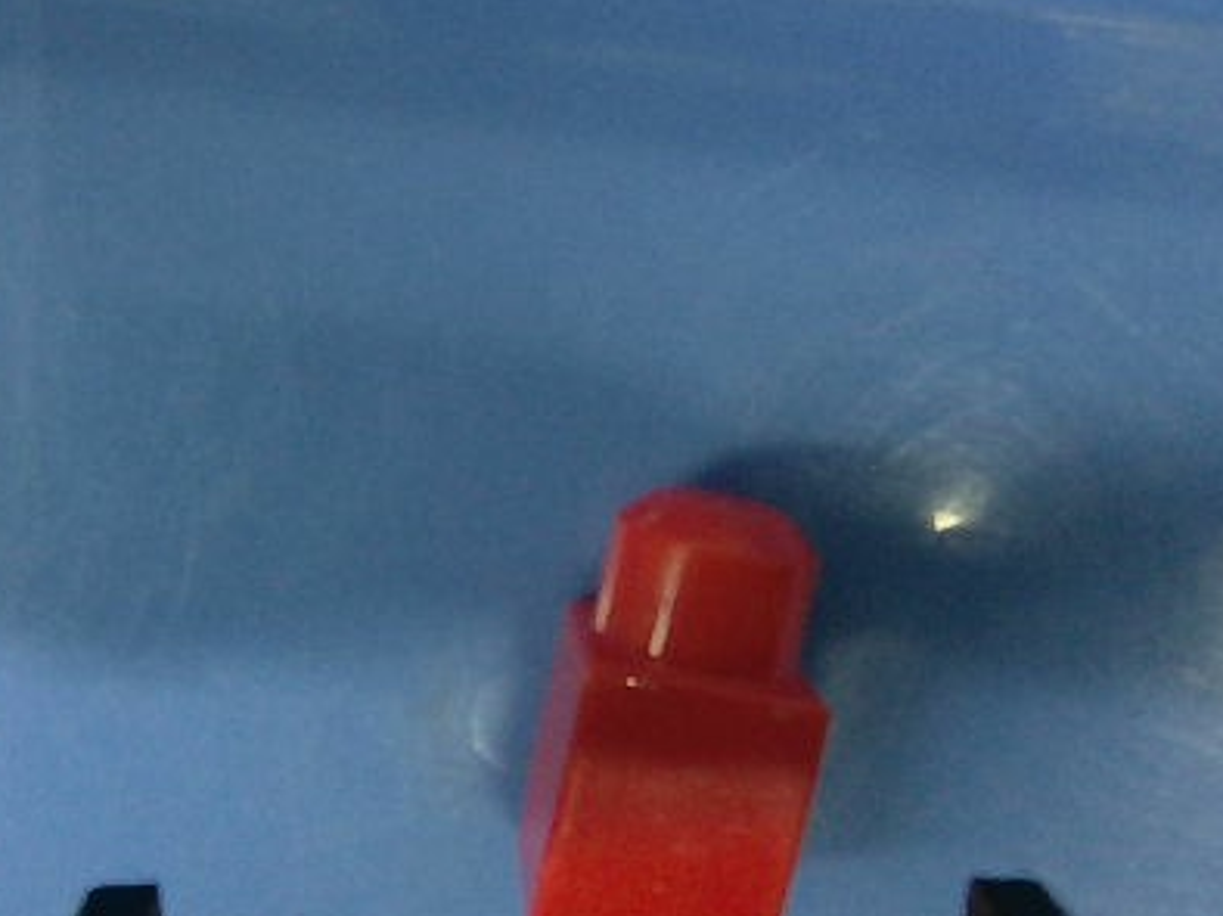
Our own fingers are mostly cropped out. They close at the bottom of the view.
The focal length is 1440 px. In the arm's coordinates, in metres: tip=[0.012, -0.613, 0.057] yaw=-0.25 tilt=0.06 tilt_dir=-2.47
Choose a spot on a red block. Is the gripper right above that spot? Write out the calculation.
Red block: at (675, 734)
Spot straight below the gripper: (564, 823)
Error right in the picture ~ 0.014 m
Error up in the picture ~ 0.012 m
Picture right, in the arm's axes = (cos(yaw), sin(yaw)) = (cos(-0.25), sin(-0.25)) = (0.969, -0.247)
Picture up, in the arm's axes = (-sin(yaw), cos(yaw)) = (0.247, 0.969)
Move = error right * picture right + error up * picture up = 0.014 * (0.969, -0.247) + 0.012 * (0.247, 0.969) = (0.017, 0.008) m
Target = tip + move = (0.012, -0.613) + (0.017, 0.008) = (0.029, -0.605) m
Length of the move = sqrt(0.017**2 + 0.008**2) = 0.019 m
Lined up (within 0.02 m)? 0.019 < 0.02, so yes
